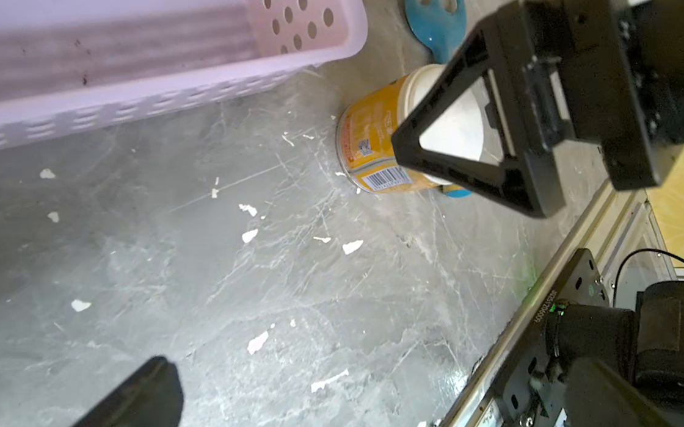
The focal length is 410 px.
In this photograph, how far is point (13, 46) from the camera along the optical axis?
0.18 metres

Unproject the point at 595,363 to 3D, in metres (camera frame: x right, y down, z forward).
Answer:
(0.053, 0.029, 0.087)

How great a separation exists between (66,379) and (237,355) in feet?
0.24

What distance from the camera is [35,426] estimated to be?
0.19m

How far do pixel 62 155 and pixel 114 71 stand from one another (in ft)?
0.15

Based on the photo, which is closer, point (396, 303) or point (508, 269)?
point (396, 303)

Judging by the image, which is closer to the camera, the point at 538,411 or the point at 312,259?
the point at 312,259

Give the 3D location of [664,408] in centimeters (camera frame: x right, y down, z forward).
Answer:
(21.8, 12.1, 28.3)

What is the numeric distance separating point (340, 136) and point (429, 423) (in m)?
0.20

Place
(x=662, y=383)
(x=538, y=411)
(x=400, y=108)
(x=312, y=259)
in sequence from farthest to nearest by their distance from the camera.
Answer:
(x=538, y=411), (x=662, y=383), (x=312, y=259), (x=400, y=108)

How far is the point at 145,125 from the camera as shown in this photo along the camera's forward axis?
211 mm

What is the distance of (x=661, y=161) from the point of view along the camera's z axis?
4.97 inches

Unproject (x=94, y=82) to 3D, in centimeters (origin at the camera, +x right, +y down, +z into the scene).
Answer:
(-11.9, -6.1, 19.8)

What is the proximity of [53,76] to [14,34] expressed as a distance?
0.072 ft

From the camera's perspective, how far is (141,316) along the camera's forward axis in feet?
0.68

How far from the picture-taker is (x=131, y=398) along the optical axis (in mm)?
94

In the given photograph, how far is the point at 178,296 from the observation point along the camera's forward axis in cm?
21.7

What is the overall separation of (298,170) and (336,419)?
14.2 cm

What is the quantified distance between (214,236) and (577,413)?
0.18m

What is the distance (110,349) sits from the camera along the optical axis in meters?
0.20

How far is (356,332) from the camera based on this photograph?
275 millimetres

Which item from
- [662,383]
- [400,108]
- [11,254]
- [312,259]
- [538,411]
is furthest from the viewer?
[538,411]

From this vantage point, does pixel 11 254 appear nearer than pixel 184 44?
Yes
